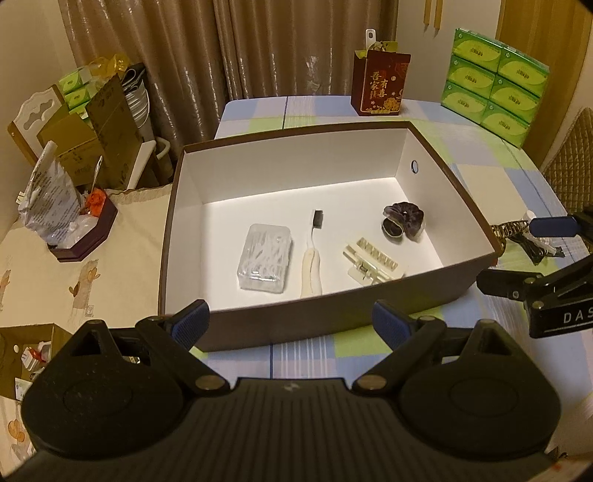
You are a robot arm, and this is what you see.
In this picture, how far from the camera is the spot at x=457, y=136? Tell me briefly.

0.534 m or so.

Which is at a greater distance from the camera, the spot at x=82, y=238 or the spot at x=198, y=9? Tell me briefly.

The spot at x=198, y=9 is further away.

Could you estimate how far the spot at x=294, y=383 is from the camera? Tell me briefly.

I'd estimate 0.060 m.

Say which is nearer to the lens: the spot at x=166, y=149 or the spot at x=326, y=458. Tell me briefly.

It looks like the spot at x=326, y=458 is nearer.

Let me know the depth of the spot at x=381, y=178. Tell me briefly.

Estimated at 0.442 m.

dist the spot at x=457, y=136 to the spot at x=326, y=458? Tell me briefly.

Somewhere around 0.684 m.

